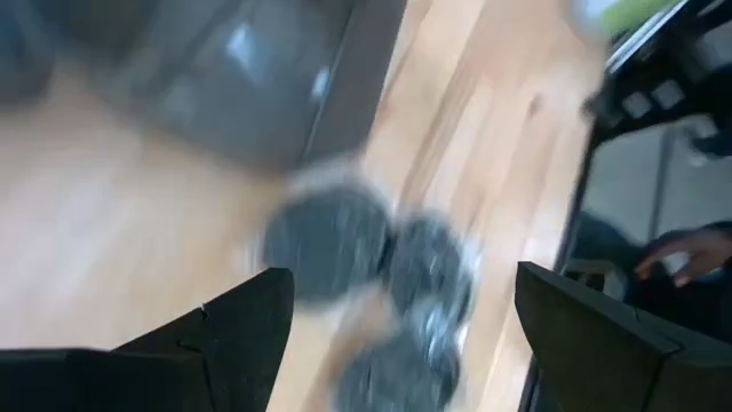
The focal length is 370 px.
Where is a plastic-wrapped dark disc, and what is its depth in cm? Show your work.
Position in the image: (326, 235)
Edge pixels: (303, 198), (352, 287)
Span in the image = √((352 − 303)² + (287 − 198)²) = 102 px
Actual span ≈ 7.0 cm
Depth = focal length × actual span ÷ span in the image = 370 × 7.0 ÷ 102 = 25.4 cm
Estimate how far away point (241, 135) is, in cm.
24.0
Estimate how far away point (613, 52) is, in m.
0.467
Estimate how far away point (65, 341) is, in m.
0.186
